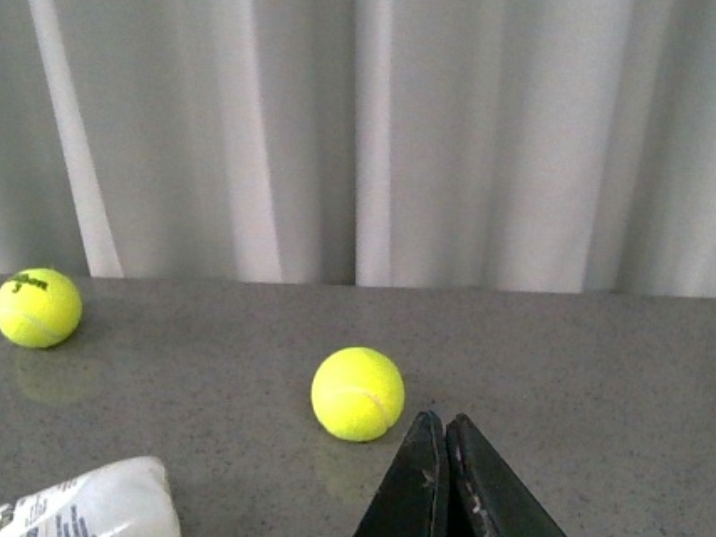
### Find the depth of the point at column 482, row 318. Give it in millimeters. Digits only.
641

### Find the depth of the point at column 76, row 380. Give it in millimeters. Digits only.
558

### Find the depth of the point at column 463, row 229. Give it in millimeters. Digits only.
674

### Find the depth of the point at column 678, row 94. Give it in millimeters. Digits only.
603

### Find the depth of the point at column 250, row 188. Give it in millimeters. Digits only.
637

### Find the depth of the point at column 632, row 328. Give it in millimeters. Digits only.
623

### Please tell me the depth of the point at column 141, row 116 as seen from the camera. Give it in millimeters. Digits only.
629

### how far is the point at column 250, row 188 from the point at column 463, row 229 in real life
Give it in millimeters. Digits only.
214

